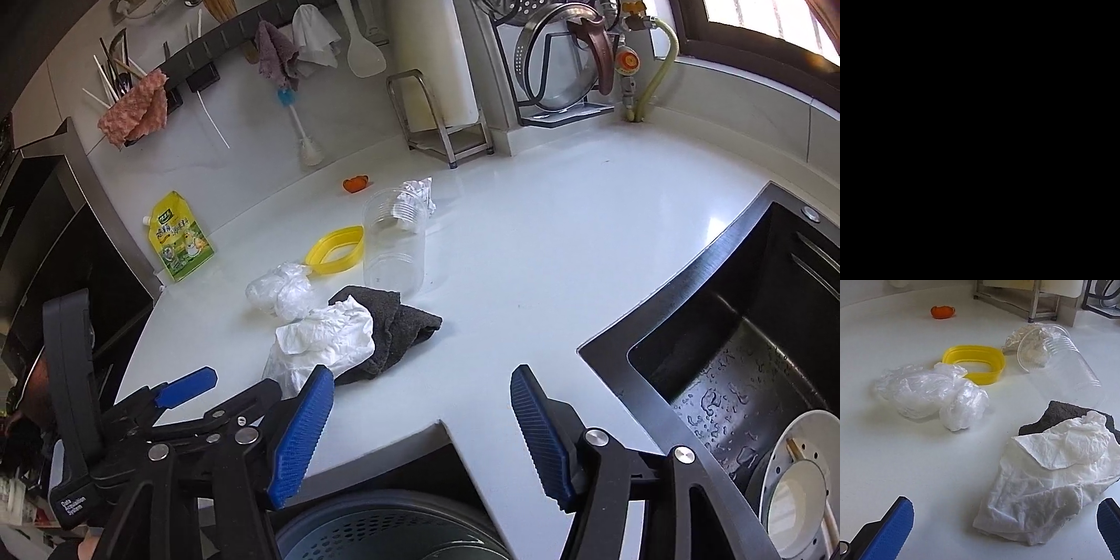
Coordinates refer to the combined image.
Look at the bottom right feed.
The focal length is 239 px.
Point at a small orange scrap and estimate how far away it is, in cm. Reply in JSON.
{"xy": [942, 310], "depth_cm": 40.1}
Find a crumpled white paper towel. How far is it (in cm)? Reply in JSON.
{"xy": [1052, 481], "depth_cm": 14.0}
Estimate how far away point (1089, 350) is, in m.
0.381
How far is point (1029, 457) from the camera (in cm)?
14.4
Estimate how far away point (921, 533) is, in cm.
13.7
